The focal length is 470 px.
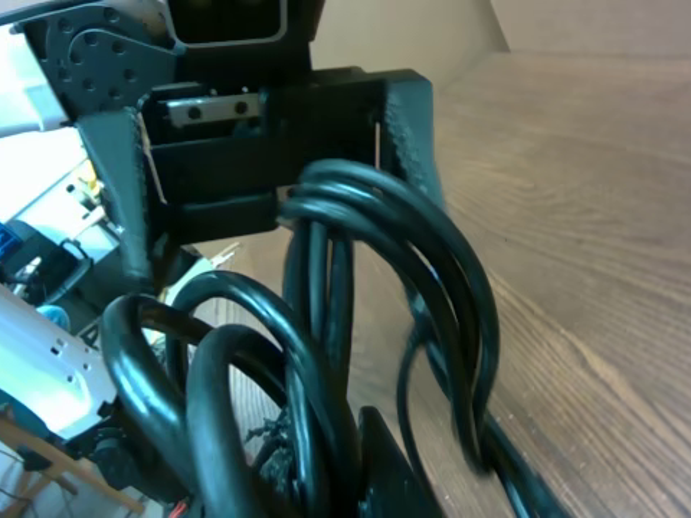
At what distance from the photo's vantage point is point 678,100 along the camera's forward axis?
53.4 centimetres

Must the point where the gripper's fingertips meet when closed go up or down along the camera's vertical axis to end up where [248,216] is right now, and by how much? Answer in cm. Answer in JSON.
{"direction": "up", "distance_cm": 5.4}

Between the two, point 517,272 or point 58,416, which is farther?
point 517,272

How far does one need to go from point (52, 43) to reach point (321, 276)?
0.740ft

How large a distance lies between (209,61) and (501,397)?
1.113 ft

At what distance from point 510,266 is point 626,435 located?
0.212 m

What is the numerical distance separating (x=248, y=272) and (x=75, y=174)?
309.6cm

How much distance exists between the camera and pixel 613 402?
336 mm

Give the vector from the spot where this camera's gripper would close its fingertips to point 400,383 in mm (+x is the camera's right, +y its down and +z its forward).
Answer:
(54, 87, 362)

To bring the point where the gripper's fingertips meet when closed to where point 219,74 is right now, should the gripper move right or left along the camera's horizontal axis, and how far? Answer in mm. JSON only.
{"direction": "left", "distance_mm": 51}

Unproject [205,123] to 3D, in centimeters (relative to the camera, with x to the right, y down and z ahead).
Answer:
(-6.0, -5.8, 19.9)

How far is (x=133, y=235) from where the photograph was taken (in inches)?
5.75

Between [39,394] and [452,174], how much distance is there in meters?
0.576

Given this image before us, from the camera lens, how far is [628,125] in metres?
0.552

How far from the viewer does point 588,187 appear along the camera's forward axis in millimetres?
514

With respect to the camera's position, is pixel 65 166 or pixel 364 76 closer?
pixel 364 76

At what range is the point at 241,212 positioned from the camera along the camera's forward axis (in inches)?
8.47

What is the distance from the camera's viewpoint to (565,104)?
669 mm

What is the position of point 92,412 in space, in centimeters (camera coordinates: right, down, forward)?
(-21.2, 12.9, 39.0)

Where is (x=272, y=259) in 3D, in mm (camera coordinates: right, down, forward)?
(-132, 1, 849)

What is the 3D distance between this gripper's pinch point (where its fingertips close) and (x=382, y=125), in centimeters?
14.0

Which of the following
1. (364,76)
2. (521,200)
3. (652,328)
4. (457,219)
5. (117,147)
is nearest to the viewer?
(117,147)

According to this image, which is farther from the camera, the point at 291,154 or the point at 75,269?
the point at 75,269

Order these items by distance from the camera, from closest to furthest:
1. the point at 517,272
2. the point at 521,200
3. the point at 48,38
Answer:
the point at 48,38 < the point at 517,272 < the point at 521,200

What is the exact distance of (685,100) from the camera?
1.732 feet

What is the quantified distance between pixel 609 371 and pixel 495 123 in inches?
19.43

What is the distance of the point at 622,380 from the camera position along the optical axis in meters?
0.344
